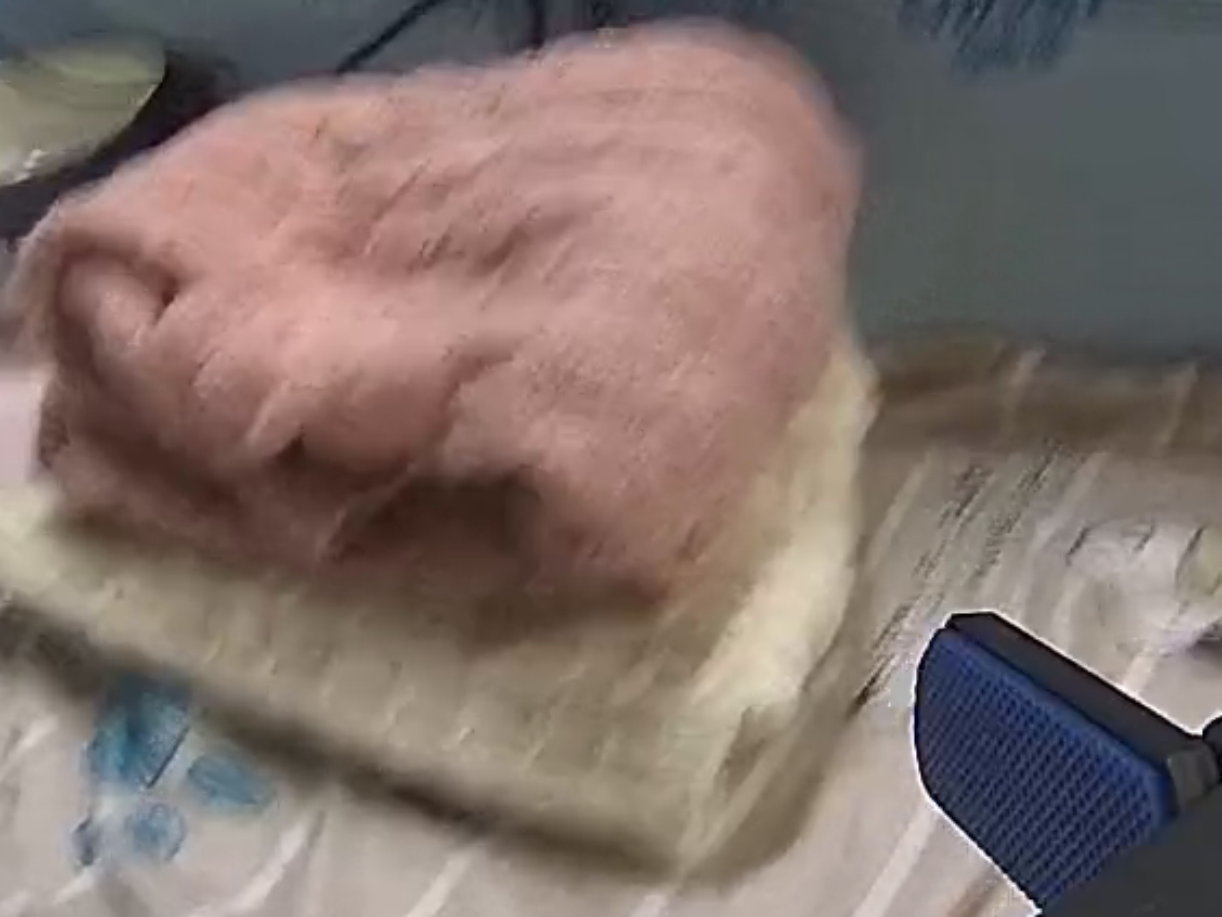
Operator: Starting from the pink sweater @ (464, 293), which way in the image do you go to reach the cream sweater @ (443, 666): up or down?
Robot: down
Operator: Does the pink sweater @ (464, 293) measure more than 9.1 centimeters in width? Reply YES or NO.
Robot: YES.
